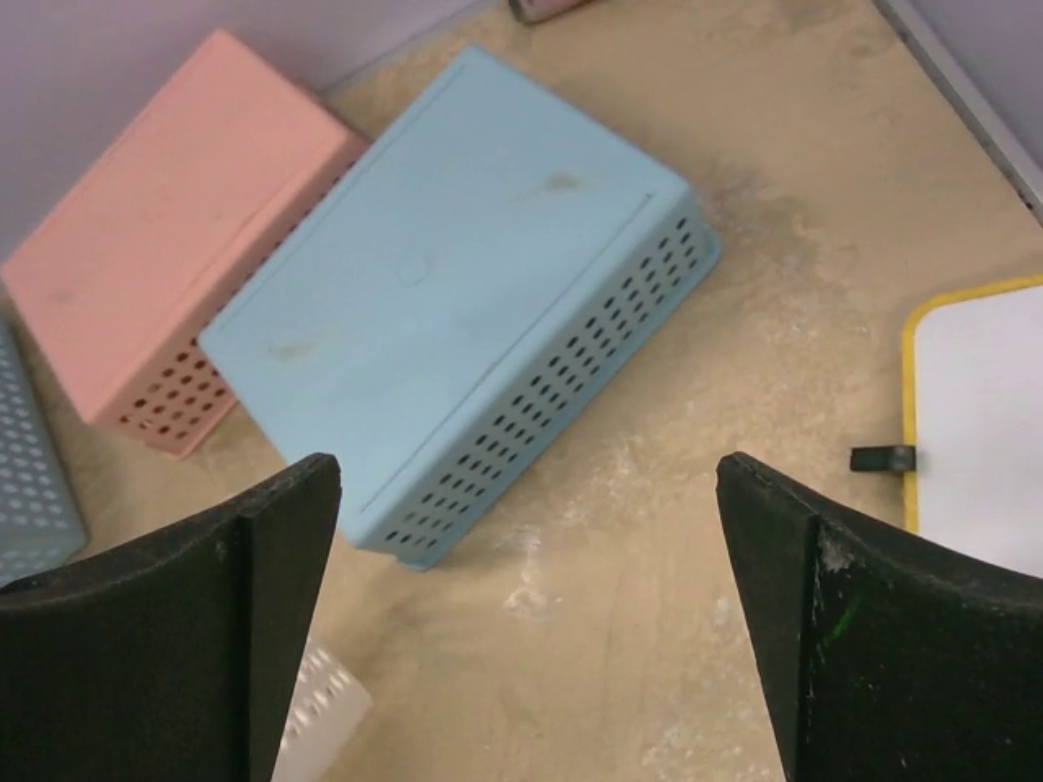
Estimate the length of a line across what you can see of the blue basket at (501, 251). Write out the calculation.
Real size ~ 21.2 cm
Edges: (332, 189), (575, 414)
Size in pixels = sqrt((575 - 332)**2 + (414 - 189)**2) = 331 px
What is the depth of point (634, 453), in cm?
39.2
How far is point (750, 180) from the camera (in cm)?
41.5
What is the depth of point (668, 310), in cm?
40.4
